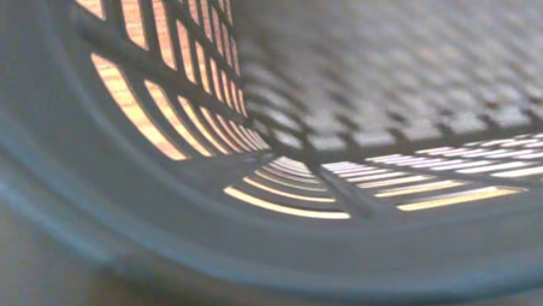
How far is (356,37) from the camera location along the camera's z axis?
0.956 ft

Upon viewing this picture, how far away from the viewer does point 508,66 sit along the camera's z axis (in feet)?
0.94

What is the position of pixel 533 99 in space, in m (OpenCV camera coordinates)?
(0.204, -0.042, 0.284)

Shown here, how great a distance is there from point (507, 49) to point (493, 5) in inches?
1.44

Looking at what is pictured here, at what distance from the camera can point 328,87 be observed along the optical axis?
0.29 metres

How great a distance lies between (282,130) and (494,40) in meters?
0.18

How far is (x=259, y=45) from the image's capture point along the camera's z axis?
0.29 metres

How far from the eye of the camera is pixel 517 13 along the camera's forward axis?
289 millimetres

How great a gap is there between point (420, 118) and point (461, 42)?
6.8 cm

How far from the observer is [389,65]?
11.41 inches

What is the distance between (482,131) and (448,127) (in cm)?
2.7

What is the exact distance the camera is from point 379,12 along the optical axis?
293mm

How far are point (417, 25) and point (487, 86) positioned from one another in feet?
0.23

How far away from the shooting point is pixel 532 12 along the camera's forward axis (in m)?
0.29

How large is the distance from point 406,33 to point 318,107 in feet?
0.29

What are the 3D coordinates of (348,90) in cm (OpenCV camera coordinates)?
(5.8, -4.6, 28.9)

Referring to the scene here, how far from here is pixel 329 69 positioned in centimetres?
29.0

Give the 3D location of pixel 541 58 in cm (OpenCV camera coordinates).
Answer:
(21.0, -7.4, 28.6)
